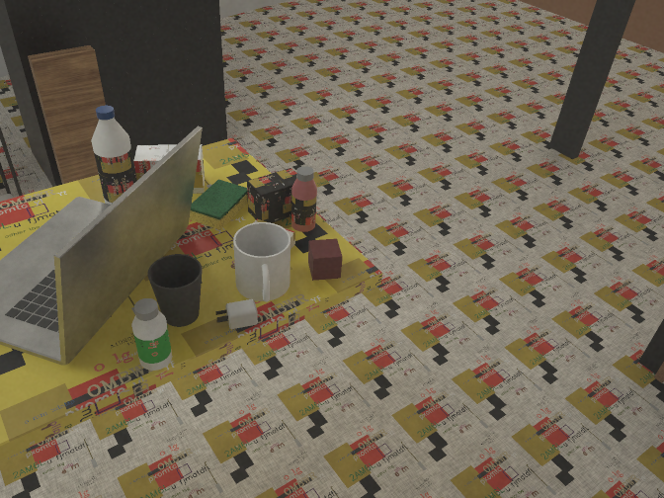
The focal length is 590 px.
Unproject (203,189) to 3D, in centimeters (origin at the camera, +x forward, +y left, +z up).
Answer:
(117.4, 25.6, 11.9)

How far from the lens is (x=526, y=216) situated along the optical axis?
2.786 meters

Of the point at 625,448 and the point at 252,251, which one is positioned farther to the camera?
the point at 625,448

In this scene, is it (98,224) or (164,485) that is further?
(164,485)

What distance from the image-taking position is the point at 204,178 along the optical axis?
47.30 inches

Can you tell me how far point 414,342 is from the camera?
2.136 m

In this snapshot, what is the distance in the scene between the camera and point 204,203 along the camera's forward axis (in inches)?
43.44

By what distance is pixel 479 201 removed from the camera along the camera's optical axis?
286.7 centimetres

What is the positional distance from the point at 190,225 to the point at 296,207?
20.4 centimetres

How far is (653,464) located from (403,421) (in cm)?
75.6

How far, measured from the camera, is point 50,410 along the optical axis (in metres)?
0.774

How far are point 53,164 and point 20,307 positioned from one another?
6.275 ft

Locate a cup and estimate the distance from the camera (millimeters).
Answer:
(181, 298), 855 millimeters

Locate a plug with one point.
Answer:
(239, 314)

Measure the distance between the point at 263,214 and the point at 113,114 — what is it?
31.4 cm

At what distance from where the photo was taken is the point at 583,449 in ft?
6.028

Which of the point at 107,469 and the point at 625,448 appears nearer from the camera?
the point at 107,469

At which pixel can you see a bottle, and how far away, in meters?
(113, 155), 1.049 meters

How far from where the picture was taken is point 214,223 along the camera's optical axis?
3.560 feet

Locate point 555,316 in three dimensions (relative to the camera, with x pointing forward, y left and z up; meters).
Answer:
(2.281, -0.854, -0.258)
